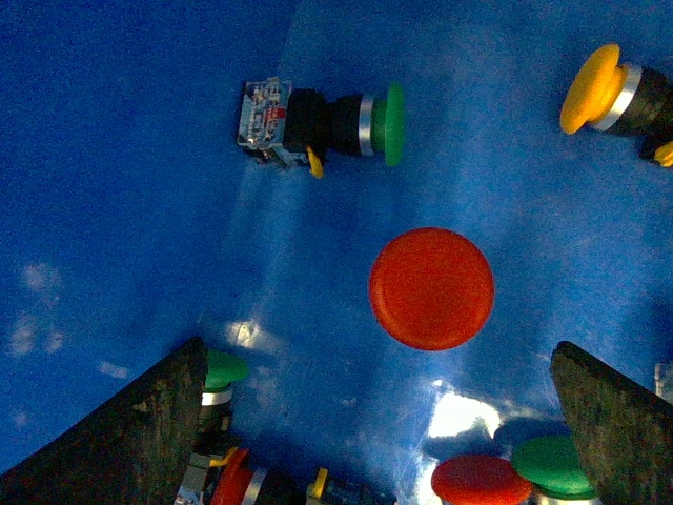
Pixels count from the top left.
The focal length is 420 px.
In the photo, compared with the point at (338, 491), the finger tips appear higher.
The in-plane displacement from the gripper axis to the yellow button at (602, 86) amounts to 10 centimetres right and 4 centimetres up.
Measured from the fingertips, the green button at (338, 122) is 12 centimetres away.
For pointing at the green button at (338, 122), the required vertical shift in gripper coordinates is up.
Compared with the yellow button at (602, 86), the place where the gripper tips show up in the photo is lower.
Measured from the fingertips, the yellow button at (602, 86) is 16 centimetres away.
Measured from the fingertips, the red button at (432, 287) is 3 centimetres away.
